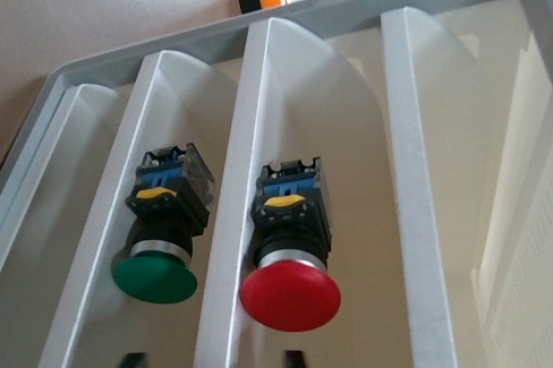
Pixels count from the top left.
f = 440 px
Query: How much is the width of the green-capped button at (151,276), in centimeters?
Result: 3.6 centimeters
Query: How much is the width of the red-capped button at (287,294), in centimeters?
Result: 3.6 centimeters
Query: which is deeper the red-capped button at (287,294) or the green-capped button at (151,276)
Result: the green-capped button
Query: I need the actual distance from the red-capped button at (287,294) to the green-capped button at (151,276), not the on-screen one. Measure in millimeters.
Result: 68 millimeters
